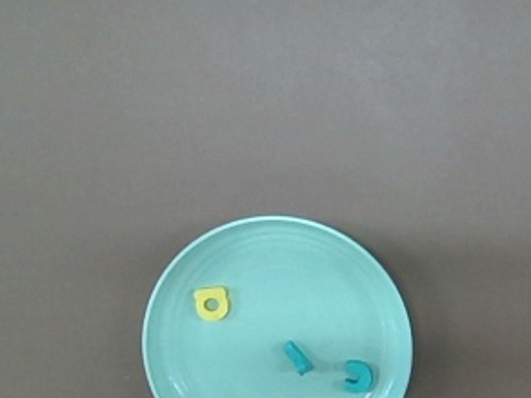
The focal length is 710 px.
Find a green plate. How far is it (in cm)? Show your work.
Position in the image: (300, 280)
Edges: (142, 346), (411, 346)
Apparent span = 411 - 142 = 269 px
True span: about 19.6 cm
Distance = focal length * true span / apparent span = 710 * 19.6 / 269 = 51.7 cm
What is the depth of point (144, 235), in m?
0.530
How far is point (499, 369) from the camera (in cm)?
54.0
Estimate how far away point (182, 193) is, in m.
0.524
